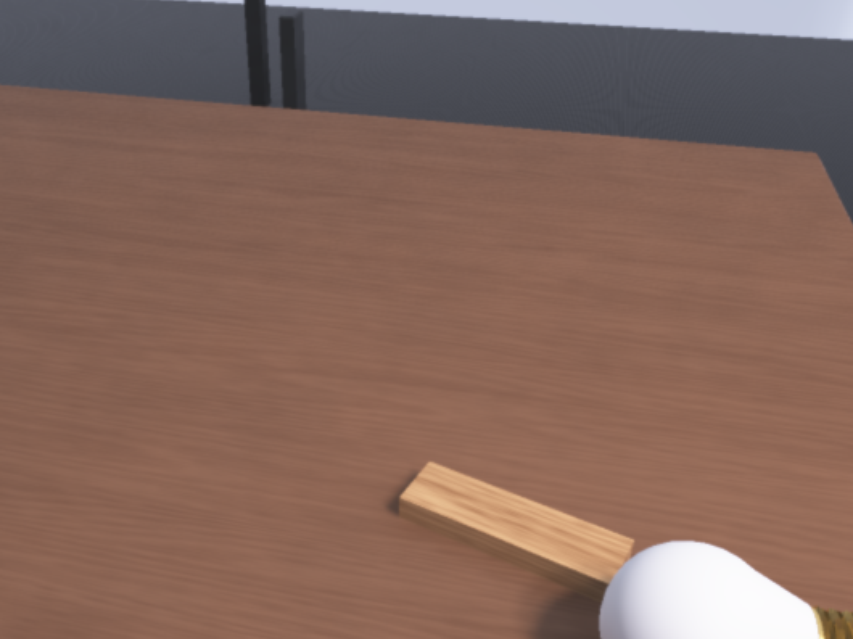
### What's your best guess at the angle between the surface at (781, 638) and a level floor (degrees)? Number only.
44

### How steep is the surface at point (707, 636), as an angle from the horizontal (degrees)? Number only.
43

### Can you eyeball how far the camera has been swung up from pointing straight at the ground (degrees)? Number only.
59

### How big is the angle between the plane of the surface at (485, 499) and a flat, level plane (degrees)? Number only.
0

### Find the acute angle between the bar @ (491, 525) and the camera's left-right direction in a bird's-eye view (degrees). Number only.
28

